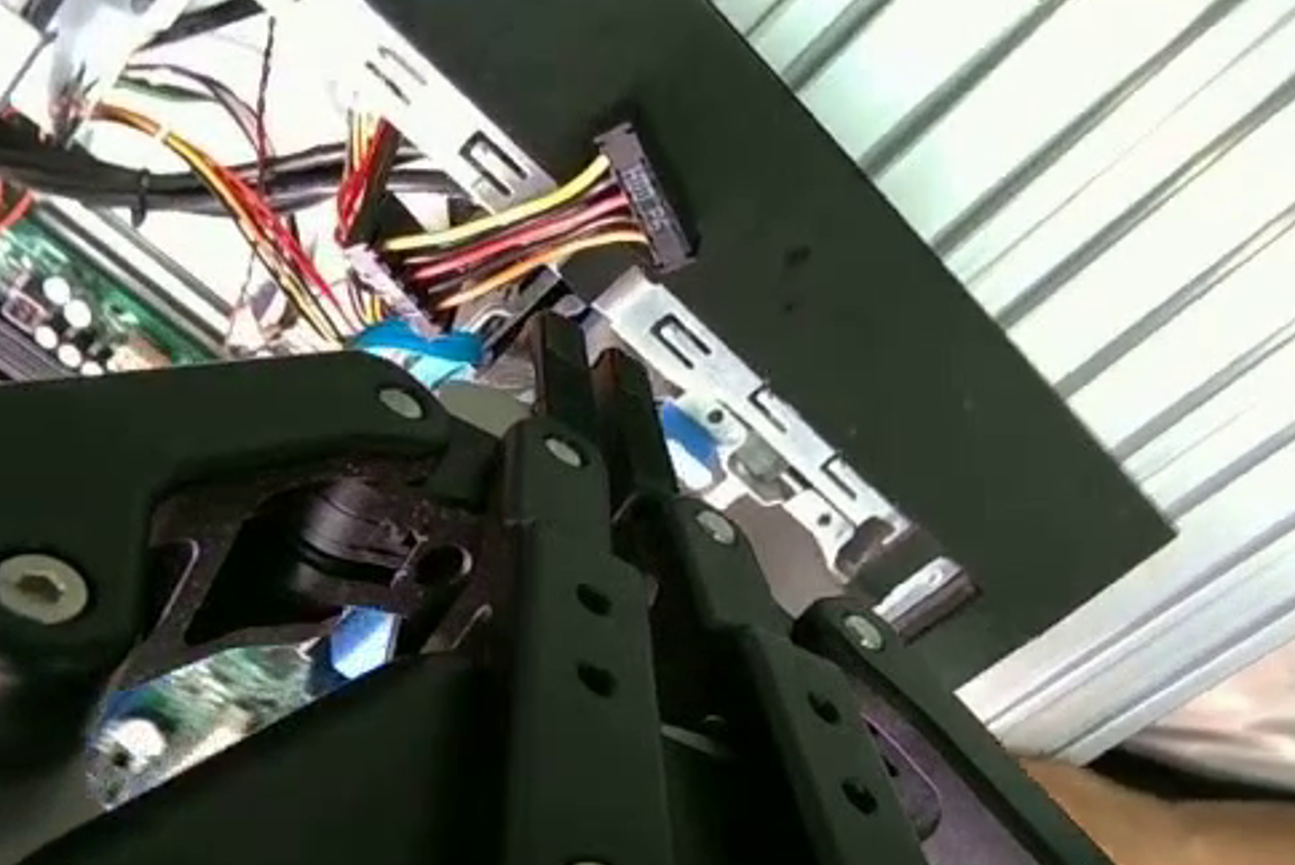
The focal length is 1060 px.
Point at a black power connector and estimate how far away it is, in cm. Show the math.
Pixel: (640, 196)
Edges: (613, 127), (680, 267)
Size in pixels = √((680 − 613)² + (267 − 127)²) = 155 px
Real size ≈ 2.4 cm
Distance from the camera = focal length × real size ÷ size in pixels = 1060 × 2.4 ÷ 155 = 16.4 cm
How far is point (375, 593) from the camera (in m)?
0.11
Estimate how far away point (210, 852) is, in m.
0.06
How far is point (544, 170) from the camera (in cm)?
17.5
